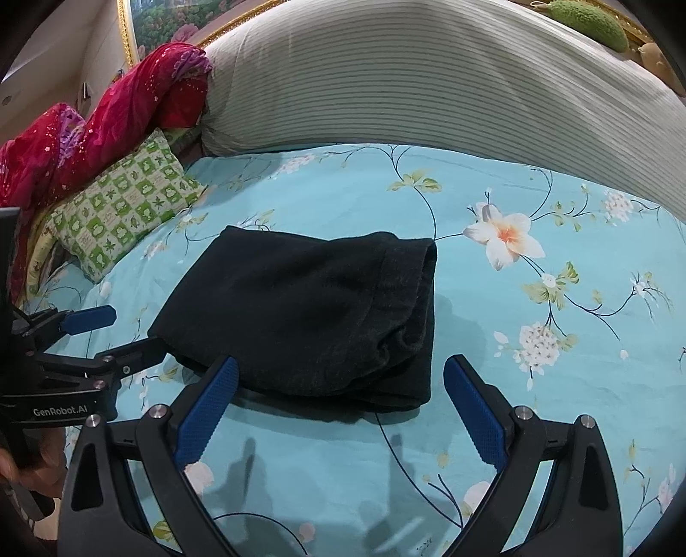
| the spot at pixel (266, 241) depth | 25 centimeters |
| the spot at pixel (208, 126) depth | 59 centimeters |
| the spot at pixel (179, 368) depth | 23 centimeters |
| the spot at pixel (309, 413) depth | 19 centimeters |
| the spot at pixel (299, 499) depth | 14 centimeters |
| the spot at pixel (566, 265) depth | 23 centimeters |
